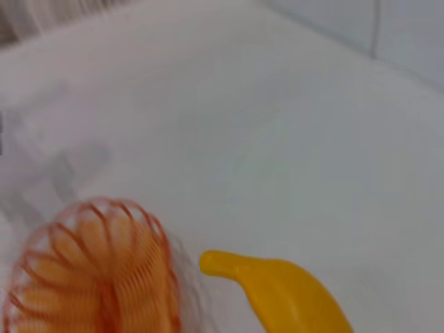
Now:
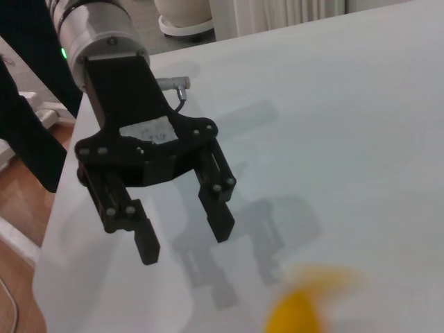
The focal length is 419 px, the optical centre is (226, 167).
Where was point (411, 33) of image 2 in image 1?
[163, 21]
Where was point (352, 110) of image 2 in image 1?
[123, 81]
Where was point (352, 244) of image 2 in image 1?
[127, 163]
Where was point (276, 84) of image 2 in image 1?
[63, 75]
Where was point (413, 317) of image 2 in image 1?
[167, 190]
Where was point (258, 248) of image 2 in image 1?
[59, 186]
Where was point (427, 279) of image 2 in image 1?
[175, 168]
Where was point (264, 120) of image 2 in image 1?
[55, 102]
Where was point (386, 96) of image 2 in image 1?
[147, 66]
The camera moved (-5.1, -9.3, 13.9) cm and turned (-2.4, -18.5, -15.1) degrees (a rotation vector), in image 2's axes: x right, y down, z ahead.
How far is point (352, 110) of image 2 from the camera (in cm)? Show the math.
Same point in image 1: (123, 81)
Lens distortion: small
Corrected for the turn = (123, 81) rotated by (2.4, 18.5, 15.1) degrees = (287, 58)
Shift in x = 287 − 352 = -65 px
Pixels from centre = 287 − 226 = 61 px
Depth = (focal length × move right − pixels from centre × move ahead) ÷ shift = (419 × (-5.1) − 61 × 13.9) ÷ (-65) = (-2136.9 − 847.9) ÷ (-65) = -2984.8 ÷ (-65) = 45.9 cm
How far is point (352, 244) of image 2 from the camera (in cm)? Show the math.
Same point in image 1: (127, 163)
Lens distortion: small
Corrected for the turn = (127, 163) rotated by (2.4, 18.5, 15.1) degrees = (269, 138)
Shift in y = 138 − 244 = -106 px
Pixels from centre = 138 − 167 = -29 px
Depth = (focal length × move down − pixels from centre × move ahead) ÷ shift = (419 × (-9.3) − (-29) × 13.9) ÷ (-106) = (-3896.7 − (-403.1)) ÷ (-106) = -3493.6 ÷ (-106) = 33.0 cm
